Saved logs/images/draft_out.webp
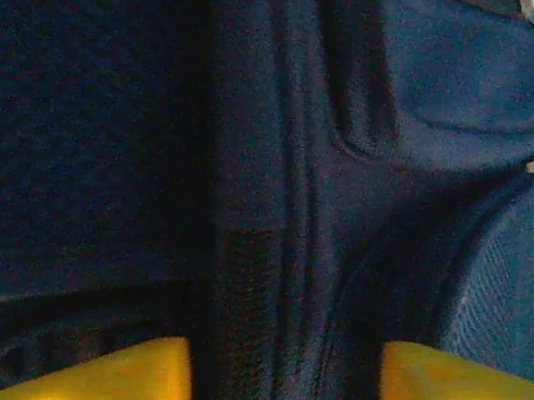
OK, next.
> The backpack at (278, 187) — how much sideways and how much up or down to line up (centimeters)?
left: 0.1; up: 3.3
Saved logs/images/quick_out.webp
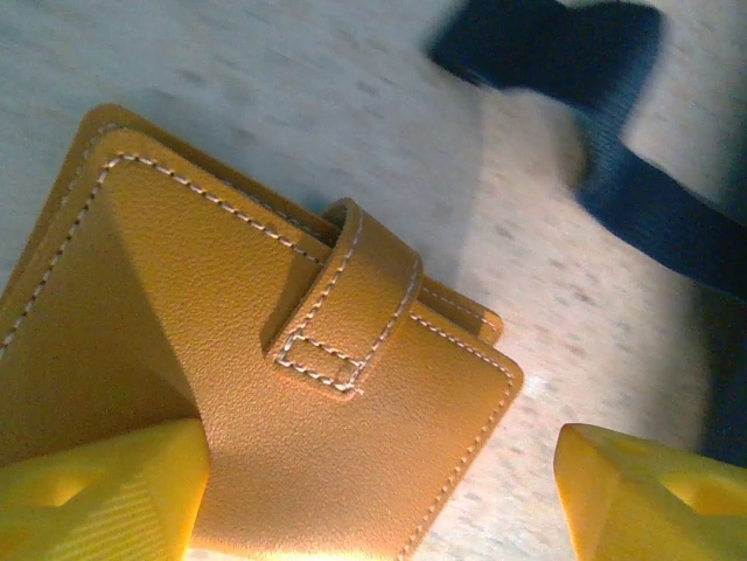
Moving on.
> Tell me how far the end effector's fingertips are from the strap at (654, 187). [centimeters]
11.7
